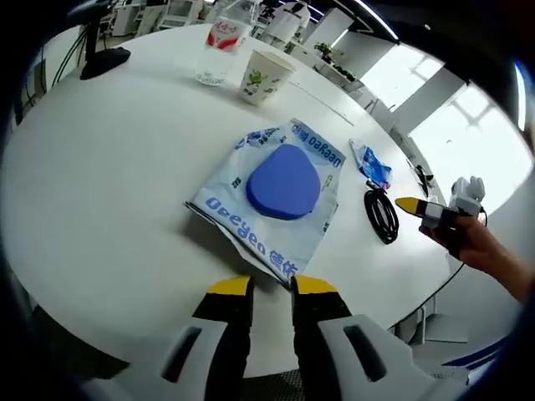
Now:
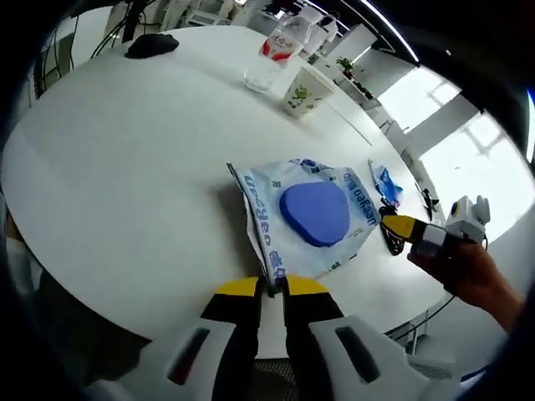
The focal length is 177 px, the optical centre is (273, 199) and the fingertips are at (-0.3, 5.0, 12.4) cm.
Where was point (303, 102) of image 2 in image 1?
[260, 87]
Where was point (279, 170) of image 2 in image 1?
[231, 166]
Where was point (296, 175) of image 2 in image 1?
[249, 157]
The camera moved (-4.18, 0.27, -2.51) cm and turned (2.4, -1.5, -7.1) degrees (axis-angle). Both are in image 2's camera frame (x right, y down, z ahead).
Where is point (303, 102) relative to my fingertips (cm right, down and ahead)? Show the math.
Same point in image 1: (260, 87)
Lens distortion: too large to triangulate
Depth by eye ≈ 25.1 cm
Right of the camera ≈ 4.9 cm
Down from the camera ≈ -15.6 cm
From the fingertips = (right, down, depth) − fingertips = (4.9, -15.6, 25.1) − (-0.3, 5.0, 12.4) = (5.2, -20.6, 12.7) cm
If I closed now, would that point be between the fingertips? no
